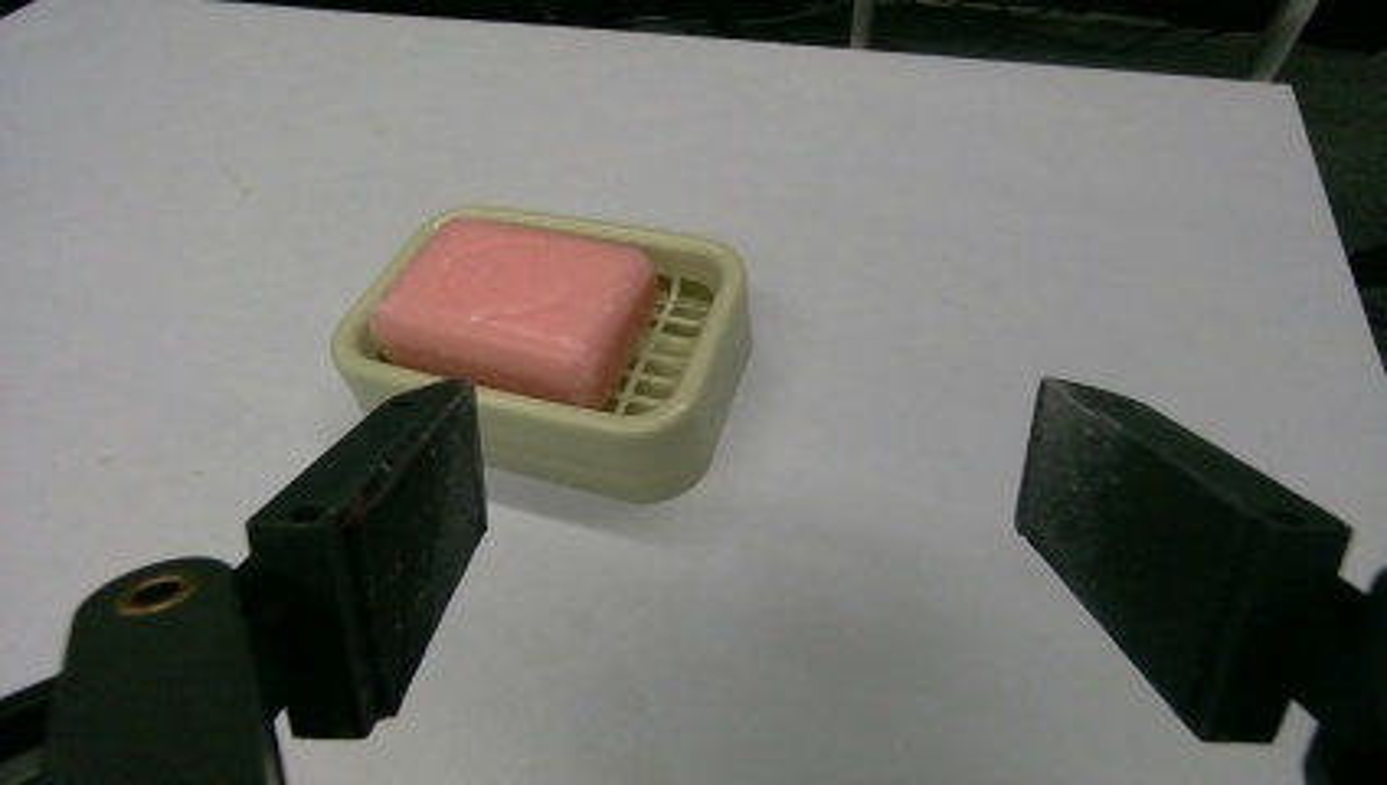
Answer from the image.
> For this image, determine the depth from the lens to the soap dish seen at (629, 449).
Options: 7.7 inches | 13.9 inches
7.7 inches
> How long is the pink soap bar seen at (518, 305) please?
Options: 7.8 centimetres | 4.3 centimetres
7.8 centimetres
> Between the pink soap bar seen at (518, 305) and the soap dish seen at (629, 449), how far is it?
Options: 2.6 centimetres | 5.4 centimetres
5.4 centimetres
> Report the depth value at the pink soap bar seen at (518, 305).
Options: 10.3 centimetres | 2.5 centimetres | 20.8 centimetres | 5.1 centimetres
20.8 centimetres
